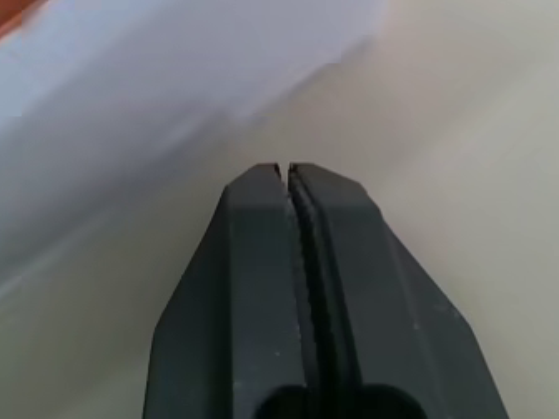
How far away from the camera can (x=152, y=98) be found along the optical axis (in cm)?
8.2

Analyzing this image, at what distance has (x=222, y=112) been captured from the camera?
0.318 feet

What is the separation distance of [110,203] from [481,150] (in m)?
0.063

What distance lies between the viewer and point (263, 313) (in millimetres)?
64

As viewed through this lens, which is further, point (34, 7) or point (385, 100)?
point (385, 100)

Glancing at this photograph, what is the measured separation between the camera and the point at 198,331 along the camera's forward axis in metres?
0.065

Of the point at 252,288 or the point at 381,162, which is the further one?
the point at 381,162

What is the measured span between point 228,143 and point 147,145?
0.068ft

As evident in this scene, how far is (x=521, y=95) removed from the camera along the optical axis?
118mm

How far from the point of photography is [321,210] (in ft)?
0.249

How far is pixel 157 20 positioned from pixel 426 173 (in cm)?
5.7

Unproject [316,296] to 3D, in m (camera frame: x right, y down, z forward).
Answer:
(0.004, 0.009, 0.069)

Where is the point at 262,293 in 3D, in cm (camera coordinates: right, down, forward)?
(-0.2, 0.8, 6.6)

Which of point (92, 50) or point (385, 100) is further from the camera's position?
point (385, 100)

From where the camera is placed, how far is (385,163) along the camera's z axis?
11.2 centimetres

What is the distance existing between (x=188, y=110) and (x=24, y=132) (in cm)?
2.5

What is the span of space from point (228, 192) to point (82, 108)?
2.0 cm

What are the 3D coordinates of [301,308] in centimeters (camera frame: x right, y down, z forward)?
(0.2, 1.0, 7.1)

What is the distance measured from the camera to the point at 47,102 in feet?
0.231

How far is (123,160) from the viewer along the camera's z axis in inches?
3.44

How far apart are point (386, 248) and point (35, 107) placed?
41 mm
